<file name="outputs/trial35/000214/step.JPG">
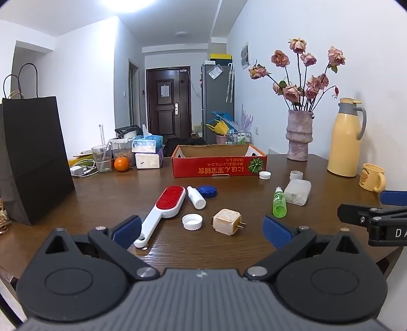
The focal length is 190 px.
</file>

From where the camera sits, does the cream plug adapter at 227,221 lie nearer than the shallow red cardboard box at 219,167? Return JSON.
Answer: {"result": true}
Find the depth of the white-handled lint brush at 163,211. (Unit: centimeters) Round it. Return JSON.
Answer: {"result_cm": 40}
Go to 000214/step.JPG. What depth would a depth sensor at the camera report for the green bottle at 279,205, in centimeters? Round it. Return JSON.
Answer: {"result_cm": 39}
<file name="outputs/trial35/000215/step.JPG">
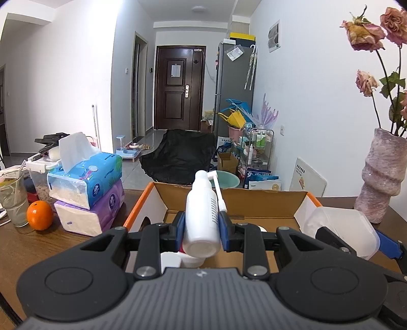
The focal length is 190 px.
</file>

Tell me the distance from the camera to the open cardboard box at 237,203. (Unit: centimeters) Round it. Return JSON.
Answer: {"result_cm": 37}
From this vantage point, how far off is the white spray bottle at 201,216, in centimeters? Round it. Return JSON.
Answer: {"result_cm": 14}
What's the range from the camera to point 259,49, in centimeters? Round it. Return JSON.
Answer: {"result_cm": 228}
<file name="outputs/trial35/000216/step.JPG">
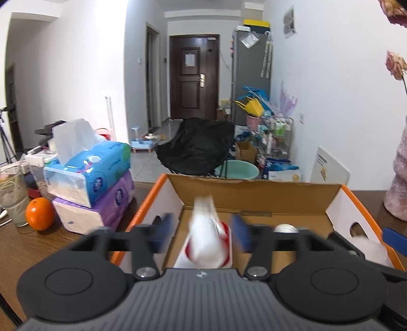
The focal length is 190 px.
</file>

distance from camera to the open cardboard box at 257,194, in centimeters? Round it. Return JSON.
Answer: {"result_cm": 31}
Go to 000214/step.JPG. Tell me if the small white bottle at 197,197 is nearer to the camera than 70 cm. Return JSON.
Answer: {"result": true}
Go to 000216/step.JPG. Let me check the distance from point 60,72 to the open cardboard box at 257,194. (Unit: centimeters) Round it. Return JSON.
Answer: {"result_cm": 326}
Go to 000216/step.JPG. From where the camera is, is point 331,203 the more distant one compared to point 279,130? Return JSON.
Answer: {"result": false}
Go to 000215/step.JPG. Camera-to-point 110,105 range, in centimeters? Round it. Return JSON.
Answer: {"result_cm": 224}
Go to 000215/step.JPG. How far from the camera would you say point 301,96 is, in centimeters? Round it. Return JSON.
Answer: {"result_cm": 126}
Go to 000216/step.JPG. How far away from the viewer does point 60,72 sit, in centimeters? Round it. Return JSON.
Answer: {"result_cm": 204}
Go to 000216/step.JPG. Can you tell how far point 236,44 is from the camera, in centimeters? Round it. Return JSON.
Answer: {"result_cm": 226}
